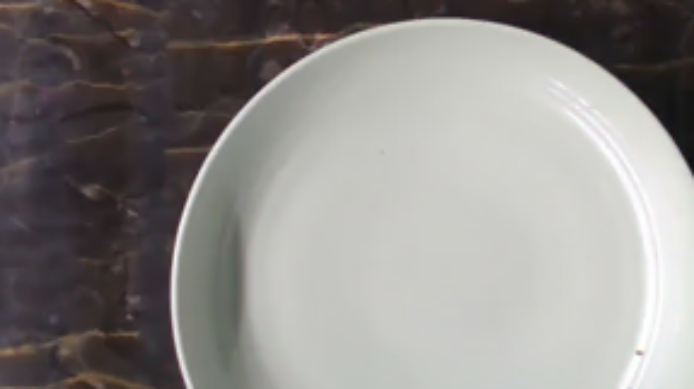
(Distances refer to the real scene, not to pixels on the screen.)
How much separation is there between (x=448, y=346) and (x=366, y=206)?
6.2 centimetres

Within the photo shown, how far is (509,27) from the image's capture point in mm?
384

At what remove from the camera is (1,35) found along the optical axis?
0.431 meters

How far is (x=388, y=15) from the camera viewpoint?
41.7cm

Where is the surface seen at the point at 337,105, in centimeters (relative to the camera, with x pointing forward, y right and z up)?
(40.9, -0.4, 3.3)

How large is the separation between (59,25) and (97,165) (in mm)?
55

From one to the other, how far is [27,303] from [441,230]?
0.160 meters

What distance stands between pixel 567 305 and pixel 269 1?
0.163m

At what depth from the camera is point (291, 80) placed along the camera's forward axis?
0.394 meters

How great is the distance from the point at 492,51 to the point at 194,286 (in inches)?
5.41

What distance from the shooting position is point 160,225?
43.1 centimetres

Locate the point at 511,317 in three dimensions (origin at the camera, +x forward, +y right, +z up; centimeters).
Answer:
(41.8, 6.3, -4.7)

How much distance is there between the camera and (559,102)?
40.2cm

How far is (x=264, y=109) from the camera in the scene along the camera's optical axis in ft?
1.308

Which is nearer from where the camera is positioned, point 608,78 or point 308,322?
point 608,78

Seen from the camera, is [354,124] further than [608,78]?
Yes

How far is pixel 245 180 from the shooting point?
0.411 metres

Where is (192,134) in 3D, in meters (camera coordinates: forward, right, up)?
(0.427, -0.059, 0.023)

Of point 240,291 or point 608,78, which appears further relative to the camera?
point 240,291

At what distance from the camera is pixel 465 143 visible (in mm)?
413

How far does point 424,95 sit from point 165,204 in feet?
0.353
